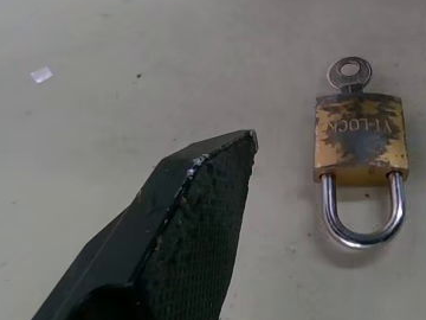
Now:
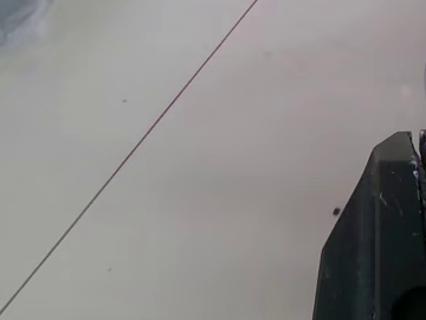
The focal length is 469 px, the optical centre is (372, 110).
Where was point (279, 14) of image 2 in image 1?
out of view
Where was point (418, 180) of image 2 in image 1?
on the gripper
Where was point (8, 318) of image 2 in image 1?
out of view
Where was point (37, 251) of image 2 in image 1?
out of view
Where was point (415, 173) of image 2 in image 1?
on the gripper
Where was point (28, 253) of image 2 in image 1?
out of view
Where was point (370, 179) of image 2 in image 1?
on the gripper
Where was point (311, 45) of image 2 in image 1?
out of view
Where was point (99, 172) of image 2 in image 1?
out of view
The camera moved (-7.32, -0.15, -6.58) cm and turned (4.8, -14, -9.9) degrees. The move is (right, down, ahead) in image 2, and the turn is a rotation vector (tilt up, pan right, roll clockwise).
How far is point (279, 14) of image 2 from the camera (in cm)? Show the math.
Same point in image 1: out of view, so can't triangulate
Depth ≈ 25.0 cm
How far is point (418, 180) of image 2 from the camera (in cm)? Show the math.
Same point in image 1: it moves with the camera, so can't triangulate
Depth ≈ 7.4 cm
